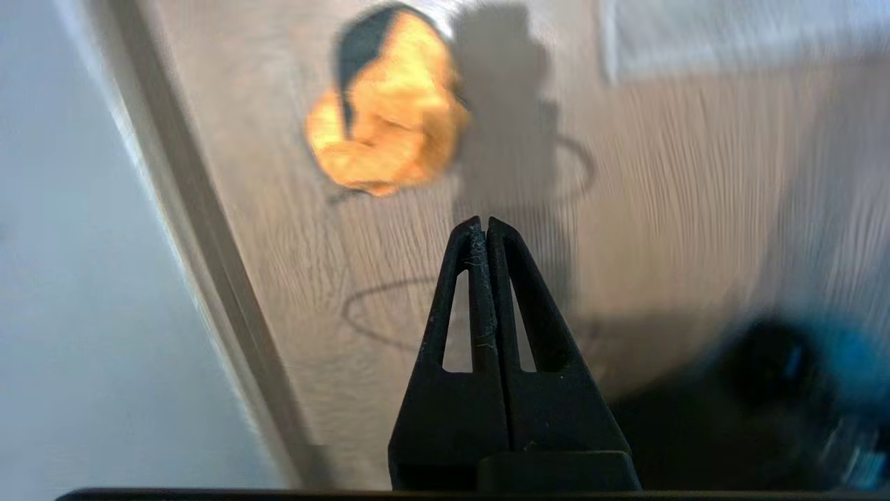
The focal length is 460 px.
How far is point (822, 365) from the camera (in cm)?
41.5
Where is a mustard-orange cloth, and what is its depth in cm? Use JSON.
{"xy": [409, 115], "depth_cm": 38.2}
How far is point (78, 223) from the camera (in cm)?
33.2
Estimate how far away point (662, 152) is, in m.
0.450
